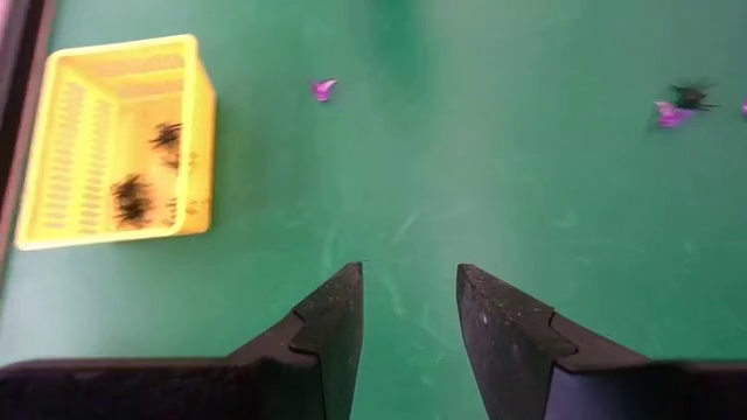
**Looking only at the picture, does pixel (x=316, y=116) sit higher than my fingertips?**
yes

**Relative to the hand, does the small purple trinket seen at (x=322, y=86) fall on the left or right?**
left

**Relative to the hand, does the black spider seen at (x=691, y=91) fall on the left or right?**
right

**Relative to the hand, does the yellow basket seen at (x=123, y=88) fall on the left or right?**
left

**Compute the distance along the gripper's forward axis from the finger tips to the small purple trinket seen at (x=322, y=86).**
24.1 cm

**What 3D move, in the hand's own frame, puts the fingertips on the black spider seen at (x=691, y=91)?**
right 23.5 cm / up 4.5 cm / forward 21.1 cm

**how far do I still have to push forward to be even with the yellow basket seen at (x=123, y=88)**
23.5 cm

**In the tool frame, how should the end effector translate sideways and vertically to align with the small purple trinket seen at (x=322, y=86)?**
left 5.7 cm / up 4.7 cm

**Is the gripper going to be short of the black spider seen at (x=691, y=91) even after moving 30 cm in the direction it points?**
no

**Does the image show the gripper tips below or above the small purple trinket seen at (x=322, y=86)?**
below

